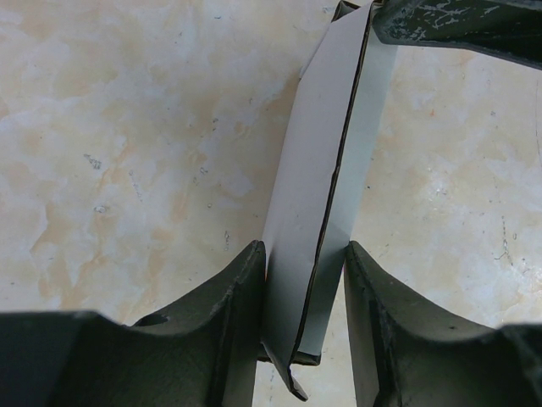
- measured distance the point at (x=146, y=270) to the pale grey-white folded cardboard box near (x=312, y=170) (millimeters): 124
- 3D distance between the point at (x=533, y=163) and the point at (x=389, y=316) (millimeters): 203
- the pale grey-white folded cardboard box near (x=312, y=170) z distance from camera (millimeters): 128
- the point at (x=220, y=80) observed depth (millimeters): 203
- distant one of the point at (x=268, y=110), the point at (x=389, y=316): point at (x=268, y=110)
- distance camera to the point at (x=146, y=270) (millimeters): 207
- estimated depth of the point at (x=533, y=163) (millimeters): 213
